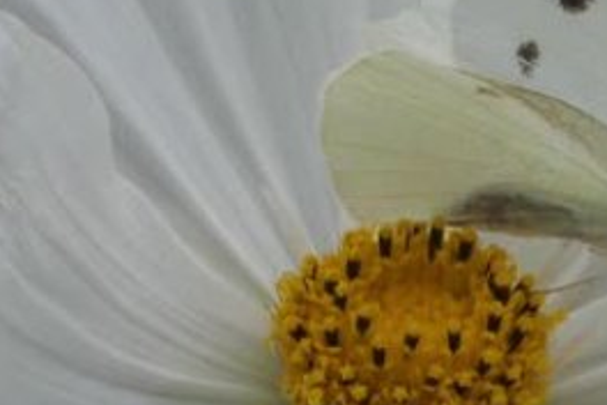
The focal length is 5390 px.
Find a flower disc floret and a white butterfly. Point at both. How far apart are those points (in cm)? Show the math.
Flower disc floret: pixel (415, 341), depth ≈ 31.5 cm
White butterfly: pixel (552, 60), depth ≈ 30.5 cm
Difference in the image plane ≈ 1.8 cm
Depth difference = 31.5 − 30.5 = 1.0 cm
Straight-line distance = √(difference in the image plane² + depth difference²) = √(1.8² + 1.0²) = 2.1 cm
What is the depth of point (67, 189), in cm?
28.8
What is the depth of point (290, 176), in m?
0.315
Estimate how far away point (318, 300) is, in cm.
31.1
